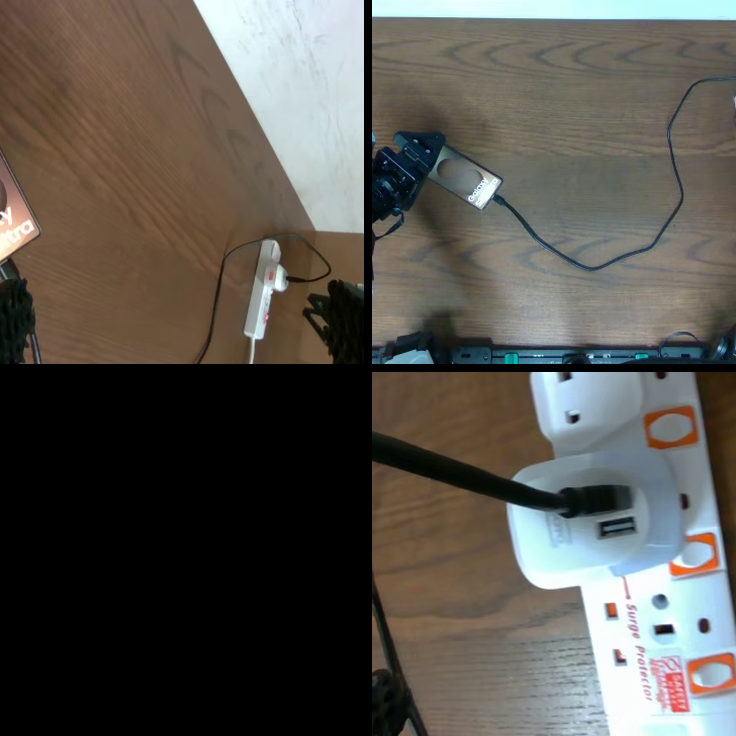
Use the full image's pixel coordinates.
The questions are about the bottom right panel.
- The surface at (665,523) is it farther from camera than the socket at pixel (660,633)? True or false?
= false
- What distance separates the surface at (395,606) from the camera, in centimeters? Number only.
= 25.9
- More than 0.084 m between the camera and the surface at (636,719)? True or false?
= true
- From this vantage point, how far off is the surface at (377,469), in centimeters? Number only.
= 24.7
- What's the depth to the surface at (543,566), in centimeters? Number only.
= 15.3
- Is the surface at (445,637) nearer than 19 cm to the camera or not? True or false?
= false
